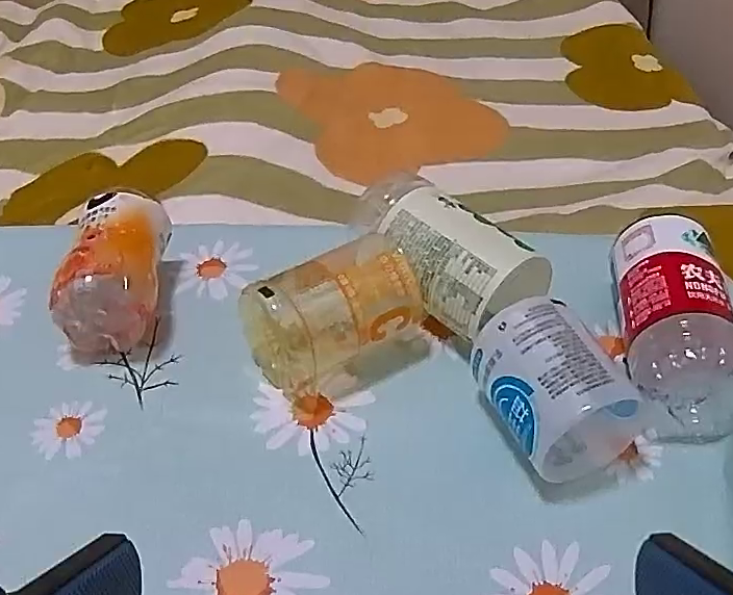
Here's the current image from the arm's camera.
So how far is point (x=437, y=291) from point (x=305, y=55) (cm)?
Roughly 72.7 cm.
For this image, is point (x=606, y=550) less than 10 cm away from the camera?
No
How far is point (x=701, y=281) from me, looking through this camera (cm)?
About 39.1 cm.
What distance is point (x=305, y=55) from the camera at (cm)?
About 104.8 cm.
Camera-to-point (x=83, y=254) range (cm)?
That's 40.1 cm.
